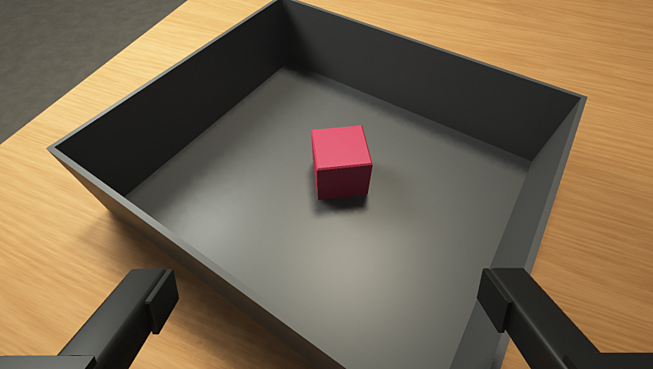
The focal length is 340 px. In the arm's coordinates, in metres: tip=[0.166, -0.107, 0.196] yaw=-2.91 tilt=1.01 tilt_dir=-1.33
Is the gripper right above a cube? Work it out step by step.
Cube: at (341, 162)
Going straight down, the gripper lands at: (328, 341)
Error right in the image ~ 0.010 m
Error up in the image ~ 0.105 m
Image right, in the arm's axes = (cos(yaw), sin(yaw)) = (cos(-2.91), sin(-2.91)) = (-0.973, -0.230)
Image up, in the arm's axes = (-sin(yaw), cos(yaw)) = (0.230, -0.973)
Move = error right * image right + error up * image up = 0.010 * (-0.973, -0.230) + 0.105 * (0.230, -0.973) = (0.014, -0.104) m
Goal = tip + move = (0.166, -0.107) + (0.014, -0.104) = (0.180, -0.211) m
Length of the move = sqrt(0.014**2 + (-0.104)**2) = 0.105 m
Lined up (within 0.02 m)? 0.105 >= 0.02, so no
